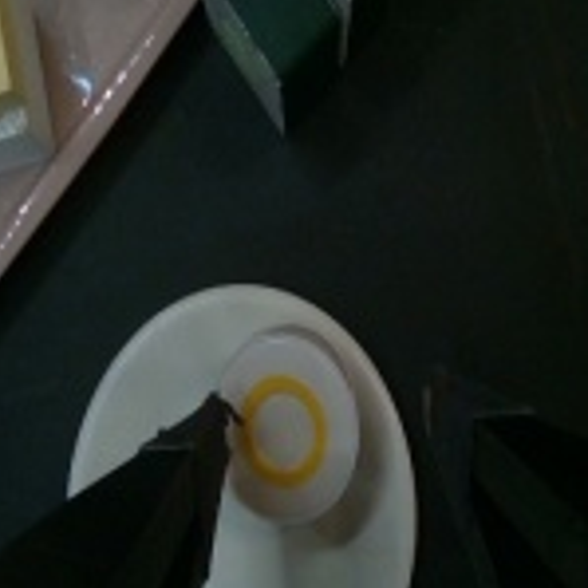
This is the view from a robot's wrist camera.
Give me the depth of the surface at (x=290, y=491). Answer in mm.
145 mm
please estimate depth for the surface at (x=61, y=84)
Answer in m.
0.178 m
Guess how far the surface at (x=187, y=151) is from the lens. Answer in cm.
17.6 cm
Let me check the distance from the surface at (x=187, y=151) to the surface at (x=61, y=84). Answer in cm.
3.9 cm
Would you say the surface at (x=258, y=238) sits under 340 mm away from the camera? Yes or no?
Yes
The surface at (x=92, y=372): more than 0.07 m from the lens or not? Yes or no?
Yes
